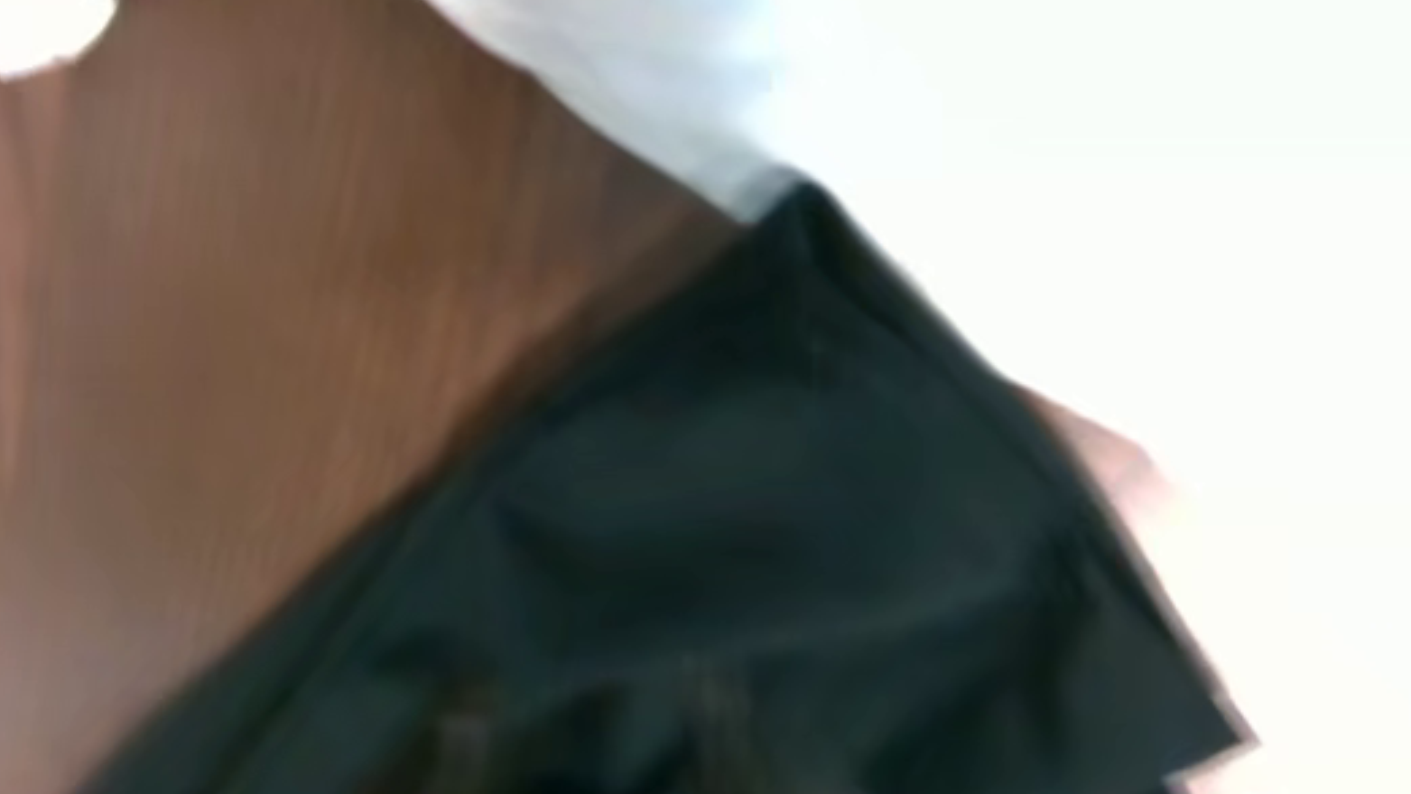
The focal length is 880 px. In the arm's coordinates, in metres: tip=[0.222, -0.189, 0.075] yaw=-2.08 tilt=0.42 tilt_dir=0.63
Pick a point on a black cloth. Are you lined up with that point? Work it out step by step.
Black cloth: at (759, 486)
Where the gripper would land: (756, 474)
Offset right in the image ≈ 0.001 m
Offset up in the image ≈ -0.002 m
Image right, in the arm's axes = (cos(yaw), sin(yaw)) = (cos(-2.08), sin(-2.08)) = (-0.487, -0.873)
Image up, in the arm's axes = (-sin(yaw), cos(yaw)) = (0.873, -0.487)
Move = offset right × image right + offset up × image up = 0.001 × (-0.487, -0.873) + (-0.002) × (0.873, -0.487) = (-0.002, 0.000) m
New position = tip + move = (0.222, -0.189) + (-0.002, 0.000) = (0.220, -0.189) m
Distance to move = √((-0.002)² + 0.000²) = 0.002 m
Lined up (within 0.02 m)? 0.002 < 0.02, so yes
